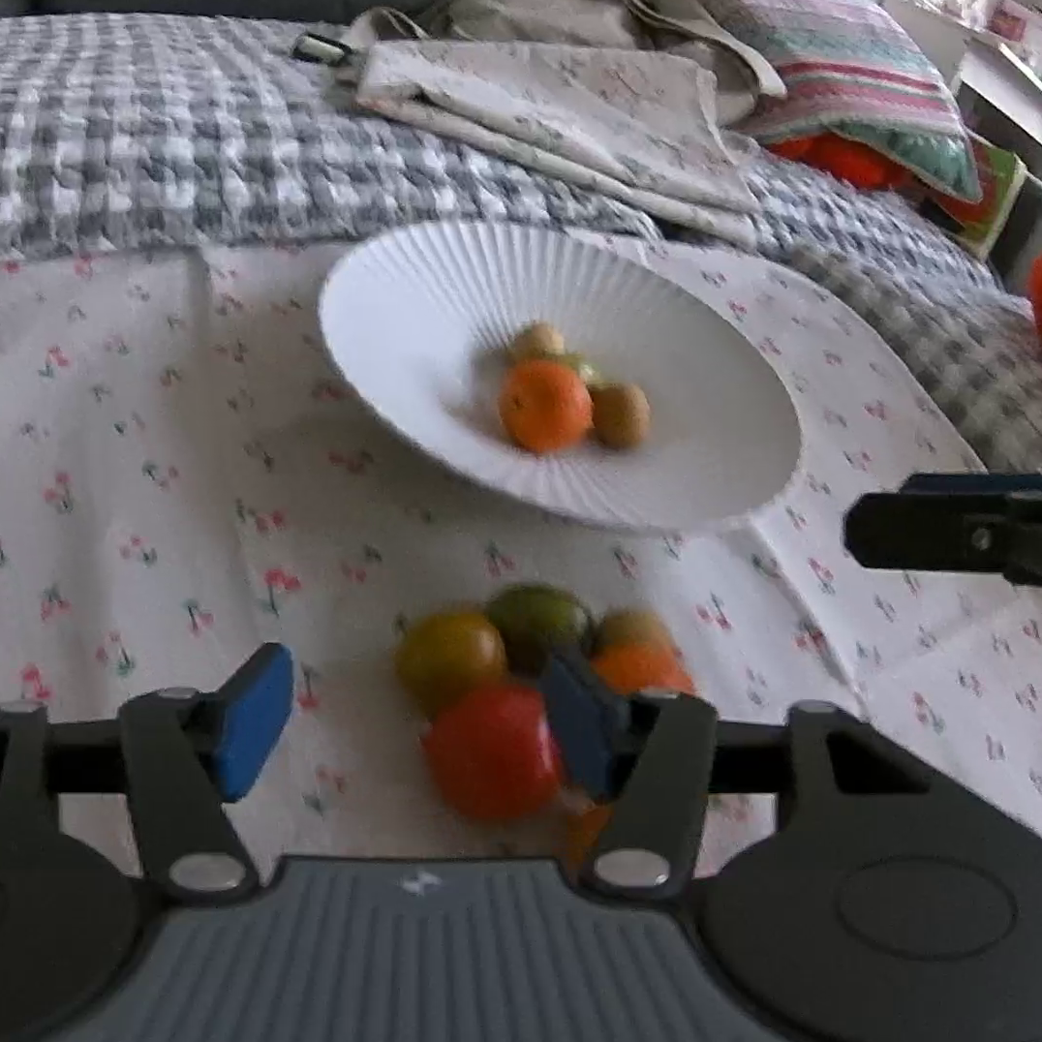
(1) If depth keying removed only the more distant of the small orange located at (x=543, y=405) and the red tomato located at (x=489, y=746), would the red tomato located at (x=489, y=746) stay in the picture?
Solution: yes
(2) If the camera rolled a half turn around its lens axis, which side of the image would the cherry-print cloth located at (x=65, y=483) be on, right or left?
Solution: right
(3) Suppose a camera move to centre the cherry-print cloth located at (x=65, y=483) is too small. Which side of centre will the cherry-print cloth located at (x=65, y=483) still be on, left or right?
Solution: left
